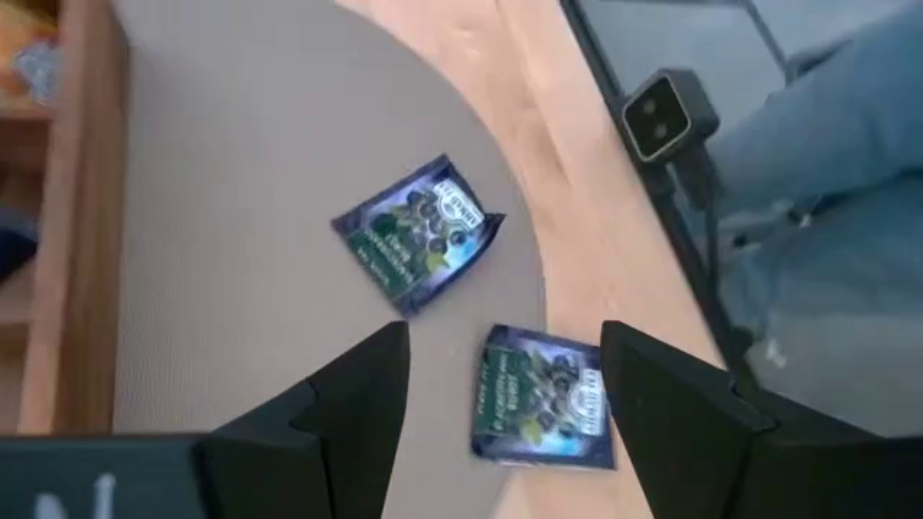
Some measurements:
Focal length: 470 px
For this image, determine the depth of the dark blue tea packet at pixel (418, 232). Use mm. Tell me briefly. 249 millimeters or so.
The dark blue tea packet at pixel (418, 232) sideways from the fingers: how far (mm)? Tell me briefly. From here, 35 millimeters left.
